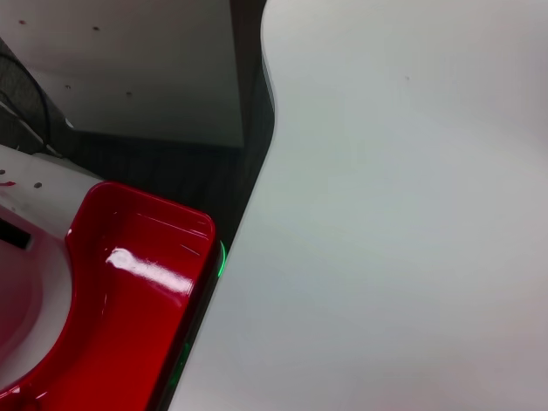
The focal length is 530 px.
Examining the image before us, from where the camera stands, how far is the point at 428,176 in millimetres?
213

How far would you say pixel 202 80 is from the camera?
75.3 centimetres

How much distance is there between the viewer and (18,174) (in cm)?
73.9

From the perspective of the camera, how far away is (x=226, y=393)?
19.2 cm

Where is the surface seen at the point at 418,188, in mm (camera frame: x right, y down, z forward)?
(58, -7, 212)

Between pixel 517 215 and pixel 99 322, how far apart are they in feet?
2.016

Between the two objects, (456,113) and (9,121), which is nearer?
(456,113)

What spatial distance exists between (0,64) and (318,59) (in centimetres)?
106.2

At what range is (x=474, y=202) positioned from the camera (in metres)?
0.210

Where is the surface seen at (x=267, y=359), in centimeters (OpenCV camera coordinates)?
(-0.2, 5.7, 19.5)

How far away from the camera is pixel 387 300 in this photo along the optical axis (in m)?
0.200

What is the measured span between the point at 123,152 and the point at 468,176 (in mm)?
857

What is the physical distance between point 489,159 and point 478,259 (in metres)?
0.042

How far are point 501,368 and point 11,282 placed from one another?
1.695 feet

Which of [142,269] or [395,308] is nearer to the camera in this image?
[395,308]

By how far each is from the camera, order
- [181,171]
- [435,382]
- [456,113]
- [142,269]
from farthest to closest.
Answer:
1. [181,171]
2. [142,269]
3. [456,113]
4. [435,382]

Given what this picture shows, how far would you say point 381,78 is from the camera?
226 mm

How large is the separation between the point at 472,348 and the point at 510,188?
0.213 feet

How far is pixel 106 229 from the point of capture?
731 mm

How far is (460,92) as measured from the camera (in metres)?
0.223

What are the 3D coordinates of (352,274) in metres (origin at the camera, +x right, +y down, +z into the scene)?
(0.030, 0.027, 0.203)

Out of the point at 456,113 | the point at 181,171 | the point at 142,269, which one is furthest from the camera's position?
the point at 181,171

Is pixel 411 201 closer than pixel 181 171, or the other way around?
pixel 411 201
